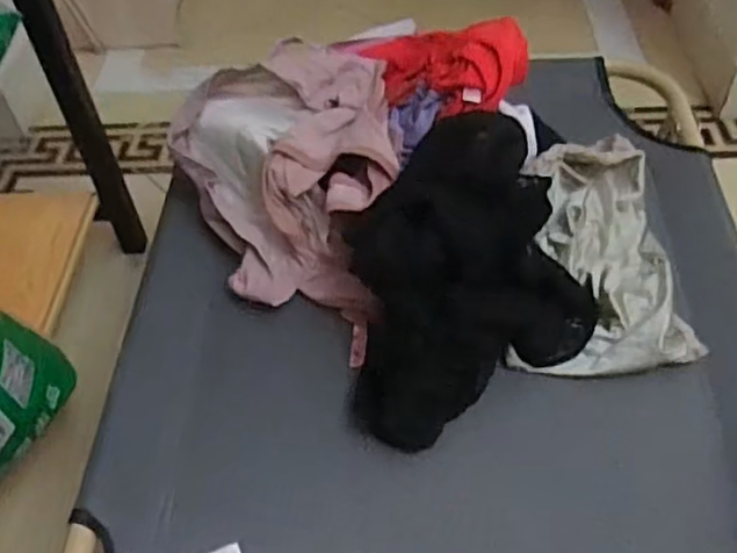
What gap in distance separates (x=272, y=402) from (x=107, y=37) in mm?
959

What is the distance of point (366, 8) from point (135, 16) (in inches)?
23.36

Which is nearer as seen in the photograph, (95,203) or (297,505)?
(297,505)

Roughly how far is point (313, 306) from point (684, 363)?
1.033 ft

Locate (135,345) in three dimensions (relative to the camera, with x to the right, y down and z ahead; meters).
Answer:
(-0.199, 0.059, 0.623)

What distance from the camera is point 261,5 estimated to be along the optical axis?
1.73 meters

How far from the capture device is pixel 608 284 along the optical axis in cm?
62.0

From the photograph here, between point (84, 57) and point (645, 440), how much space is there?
113.3 centimetres

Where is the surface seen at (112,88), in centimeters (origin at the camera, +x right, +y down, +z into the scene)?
(-47.4, -34.6, 135.3)

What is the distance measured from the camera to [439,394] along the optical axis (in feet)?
1.85

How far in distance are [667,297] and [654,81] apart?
32.2cm

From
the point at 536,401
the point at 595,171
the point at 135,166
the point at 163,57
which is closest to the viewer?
the point at 536,401

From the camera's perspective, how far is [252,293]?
0.64 meters

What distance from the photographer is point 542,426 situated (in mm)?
585

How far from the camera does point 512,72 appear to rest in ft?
2.05

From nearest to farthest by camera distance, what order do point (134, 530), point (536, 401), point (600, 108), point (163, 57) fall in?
point (134, 530), point (536, 401), point (600, 108), point (163, 57)

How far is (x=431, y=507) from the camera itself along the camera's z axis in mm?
549

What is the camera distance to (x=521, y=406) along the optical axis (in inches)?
23.42

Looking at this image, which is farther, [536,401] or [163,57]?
[163,57]

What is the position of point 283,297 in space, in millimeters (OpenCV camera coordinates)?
(-75, 19, 651)

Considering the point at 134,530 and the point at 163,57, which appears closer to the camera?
the point at 134,530

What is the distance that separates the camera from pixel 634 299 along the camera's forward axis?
0.62m

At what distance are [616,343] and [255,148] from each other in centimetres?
34.8
